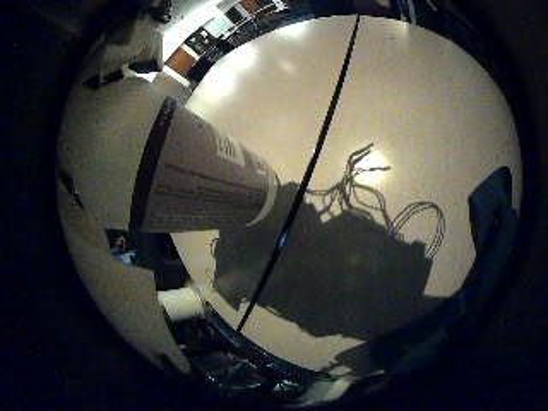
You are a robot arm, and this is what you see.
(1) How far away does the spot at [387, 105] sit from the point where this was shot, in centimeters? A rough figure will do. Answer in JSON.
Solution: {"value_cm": 12}
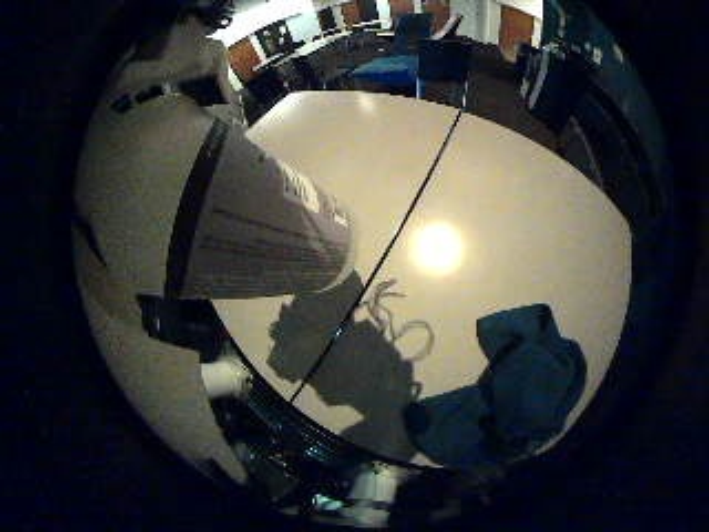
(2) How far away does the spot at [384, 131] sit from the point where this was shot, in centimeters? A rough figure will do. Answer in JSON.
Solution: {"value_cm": 40}
